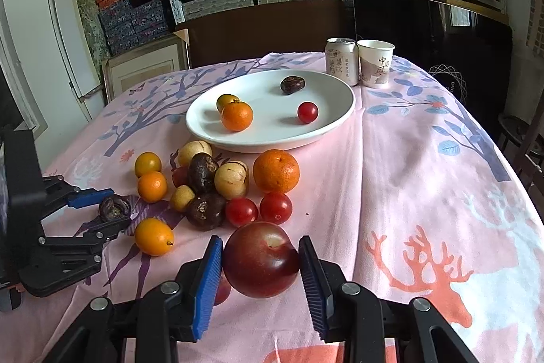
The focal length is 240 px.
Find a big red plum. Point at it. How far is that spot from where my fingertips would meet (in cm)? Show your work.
Where the fingertips would meet: pixel (263, 248), depth ≈ 12.9 cm
Big red plum: pixel (260, 259), depth ≈ 10.6 cm
Ahead = object depth − fingertip depth = 10.6 − 12.9 = -2.3 cm
Right of the fingertips ≈ -0.2 cm
Down from the fingertips ≈ -0.1 cm
Straight-line distance = √(ahead² + right² + down²) = √((-2.3)² + (-0.2)² + (-0.1)²) = 2.3 cm
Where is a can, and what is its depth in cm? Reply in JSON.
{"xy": [340, 60], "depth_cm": 38.5}
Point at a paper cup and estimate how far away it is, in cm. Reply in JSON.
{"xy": [375, 62], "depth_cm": 36.4}
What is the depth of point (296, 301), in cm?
16.4
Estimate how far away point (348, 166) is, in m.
0.26
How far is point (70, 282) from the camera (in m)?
0.15
